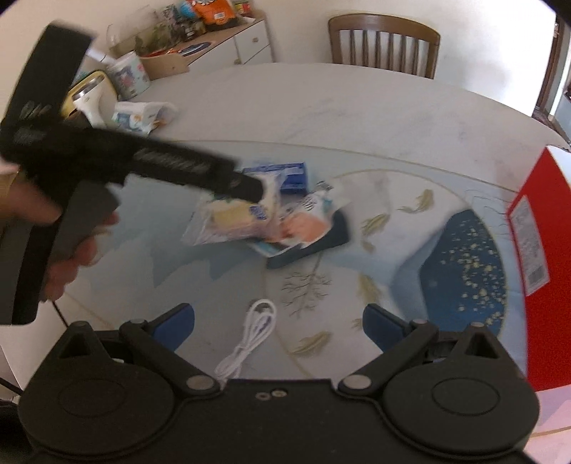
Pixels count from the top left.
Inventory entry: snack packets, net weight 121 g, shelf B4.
Operator: distance the point near column 142, row 115 and the spot at column 228, row 254
Robot: About 28.2 cm.
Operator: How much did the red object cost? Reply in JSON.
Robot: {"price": null, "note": "The price can't be told from the photo."}
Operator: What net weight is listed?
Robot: 121 g
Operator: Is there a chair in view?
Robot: Yes, the back of a wooden chair is visible behind the table.
Operator: depth from camera for the point near column 142, row 115
Robot: About 33.1 cm.
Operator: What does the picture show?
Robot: A table with a floral pattern holds a slim white object, some crinkly packets and a red object at the right edge, with black gripper fingers in front and a hand holding a black device at the left.
